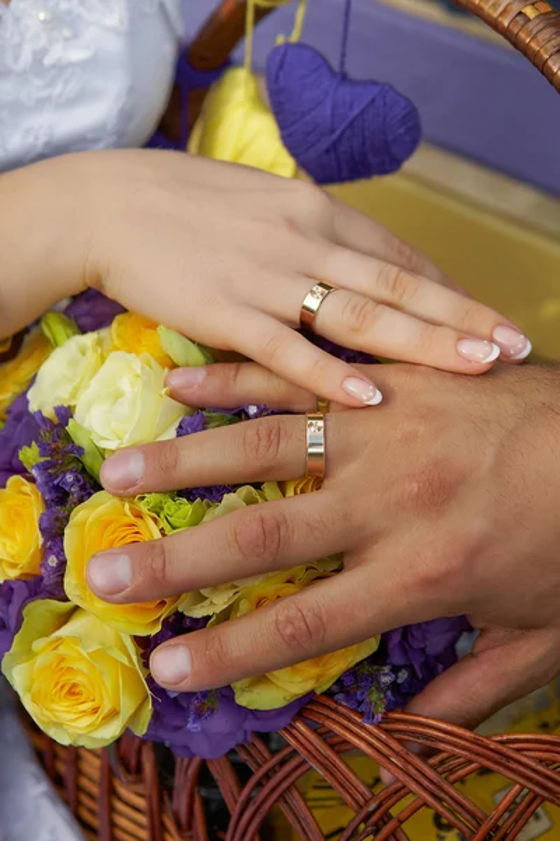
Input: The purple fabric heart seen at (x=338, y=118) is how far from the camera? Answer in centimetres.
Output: 51.5 cm
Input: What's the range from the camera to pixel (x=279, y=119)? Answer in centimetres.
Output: 53.1 cm
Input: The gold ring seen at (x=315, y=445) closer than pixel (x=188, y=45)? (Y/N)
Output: Y
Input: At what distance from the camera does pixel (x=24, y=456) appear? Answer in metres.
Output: 0.427 m
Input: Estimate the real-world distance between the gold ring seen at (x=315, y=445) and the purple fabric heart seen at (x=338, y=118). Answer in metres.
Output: 0.165 m
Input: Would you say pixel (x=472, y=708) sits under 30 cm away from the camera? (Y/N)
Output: N
